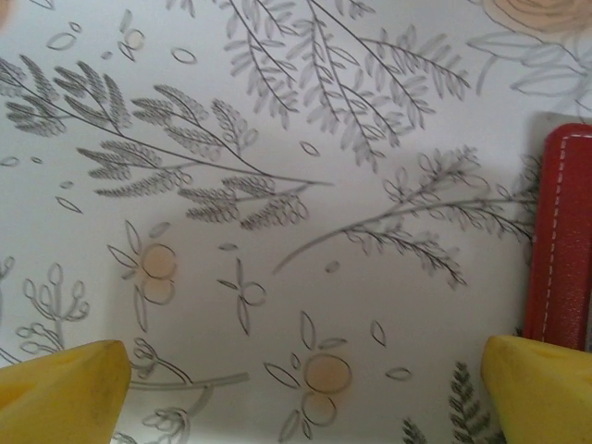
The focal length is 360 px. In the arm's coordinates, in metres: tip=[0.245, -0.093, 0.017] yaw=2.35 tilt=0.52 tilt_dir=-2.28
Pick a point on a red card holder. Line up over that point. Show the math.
Red card holder: pixel (558, 302)
Going straight down, the gripper lands at: (307, 346)
Error right in the picture: about 0.064 m
Error up in the picture: about 0.013 m
Picture right, in the arm's axes = (cos(yaw), sin(yaw)) = (cos(2.35), sin(2.35)) = (-0.703, 0.711)
Picture up, in the arm's axes = (-sin(yaw), cos(yaw)) = (-0.711, -0.703)
Move = error right * picture right + error up * picture up = 0.064 * (-0.703, 0.711) + 0.013 * (-0.711, -0.703) = (-0.054, 0.036) m
Target = tip + move = (0.245, -0.093) + (-0.054, 0.036) = (0.191, -0.057) m
Length of the move = sqrt((-0.054)^2 + 0.036^2) = 0.065 m
Already lined up (within 0.02 m)? 0.065 >= 0.02, so no
